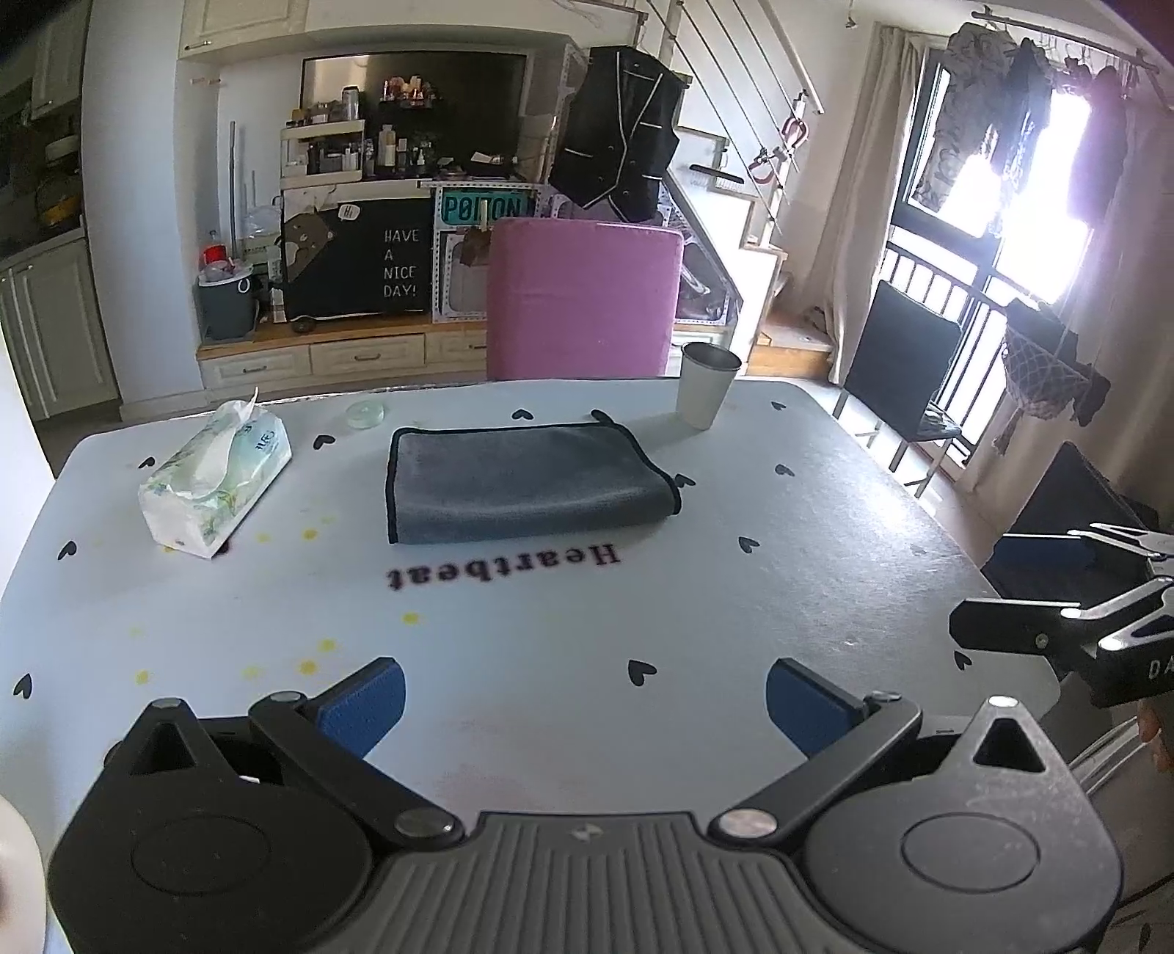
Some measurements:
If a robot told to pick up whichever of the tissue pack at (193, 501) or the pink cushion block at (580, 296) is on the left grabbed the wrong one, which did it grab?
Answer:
the pink cushion block
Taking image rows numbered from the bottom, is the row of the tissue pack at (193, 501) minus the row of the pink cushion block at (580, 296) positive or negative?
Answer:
negative
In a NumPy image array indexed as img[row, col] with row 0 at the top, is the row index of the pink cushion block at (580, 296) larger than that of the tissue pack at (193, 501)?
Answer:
no
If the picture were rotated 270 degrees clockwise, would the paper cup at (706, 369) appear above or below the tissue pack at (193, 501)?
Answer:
above
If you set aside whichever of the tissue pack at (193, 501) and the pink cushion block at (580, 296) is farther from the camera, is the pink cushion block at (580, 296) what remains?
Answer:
no
